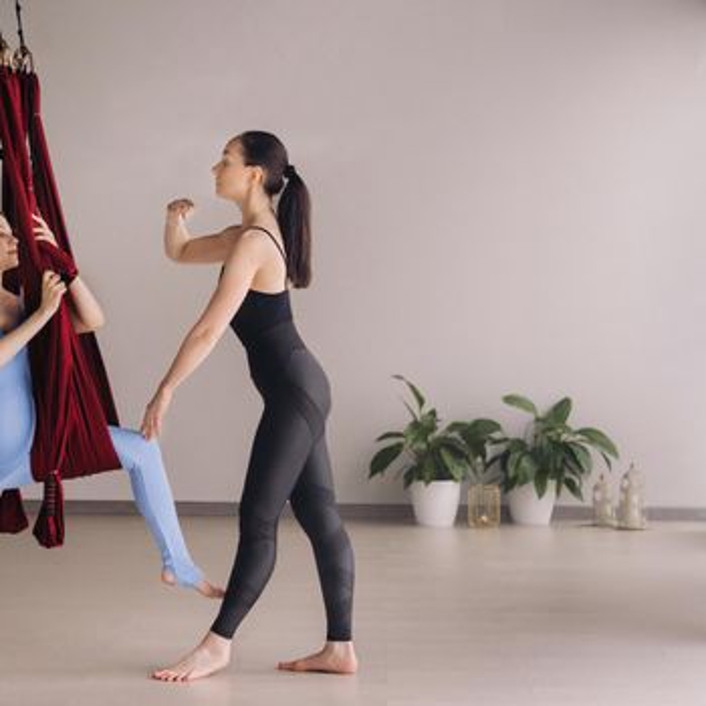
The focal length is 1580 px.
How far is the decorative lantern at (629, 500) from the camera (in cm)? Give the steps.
Endpoints: (631, 463), (631, 530)
True size ~ 30.7 cm
Apparent size = 530 - 463 = 67 px
Distance from the camera = focal length * true size / apparent size = 1580 * 30.7 / 67 = 724.0 cm
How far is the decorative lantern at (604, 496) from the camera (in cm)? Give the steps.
Endpoints: (602, 472), (603, 526)
True size ~ 25.4 cm
Apparent size = sqrt((603 - 602)**2 + (526 - 472)**2) = 54 px
Distance from the camera = focal length * true size / apparent size = 1580 * 25.4 / 54 = 743.2 cm
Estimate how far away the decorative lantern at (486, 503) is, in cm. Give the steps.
Endpoints: (484, 483), (484, 528)
True size ~ 21.1 cm
Apparent size = 528 - 483 = 45 px
Distance from the camera = focal length * true size / apparent size = 1580 * 21.1 / 45 = 740.8 cm
